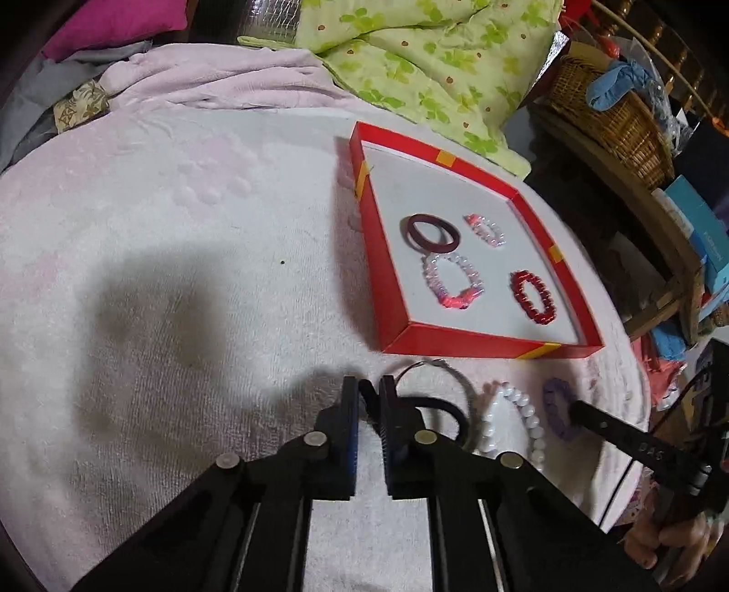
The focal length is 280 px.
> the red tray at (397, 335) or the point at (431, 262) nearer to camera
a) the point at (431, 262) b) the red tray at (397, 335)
b)
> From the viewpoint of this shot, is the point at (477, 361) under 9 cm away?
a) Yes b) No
b)
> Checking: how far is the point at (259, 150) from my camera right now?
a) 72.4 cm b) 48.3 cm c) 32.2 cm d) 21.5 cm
d)
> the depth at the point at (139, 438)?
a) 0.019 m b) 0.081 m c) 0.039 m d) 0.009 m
b)
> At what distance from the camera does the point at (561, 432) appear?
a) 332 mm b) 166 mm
b)
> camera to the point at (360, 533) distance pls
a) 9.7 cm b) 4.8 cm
a)
